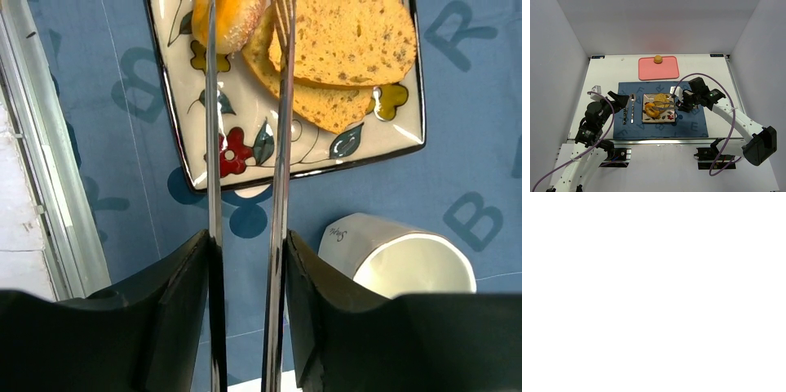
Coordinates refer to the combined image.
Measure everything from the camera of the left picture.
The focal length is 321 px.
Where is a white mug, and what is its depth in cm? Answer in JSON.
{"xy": [408, 261], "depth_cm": 25.0}
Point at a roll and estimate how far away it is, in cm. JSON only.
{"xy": [228, 21], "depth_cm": 19.9}
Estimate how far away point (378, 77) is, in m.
0.230
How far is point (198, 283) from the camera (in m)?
0.116
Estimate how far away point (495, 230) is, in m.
0.315
